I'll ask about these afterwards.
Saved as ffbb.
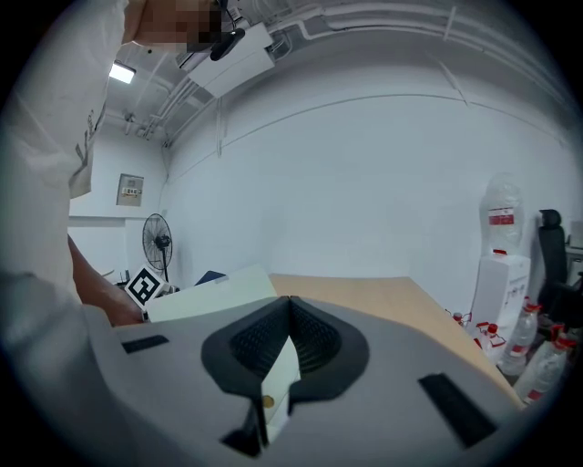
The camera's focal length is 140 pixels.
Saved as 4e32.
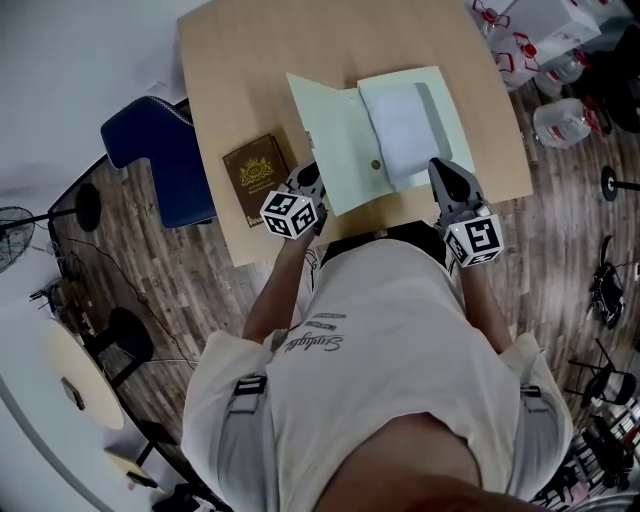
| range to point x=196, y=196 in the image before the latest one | 158.4 centimeters. |
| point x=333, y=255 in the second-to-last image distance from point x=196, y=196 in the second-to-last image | 179.8 centimeters. |
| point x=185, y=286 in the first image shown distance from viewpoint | 174.0 centimeters. |
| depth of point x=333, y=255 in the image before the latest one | 89.5 centimeters. |
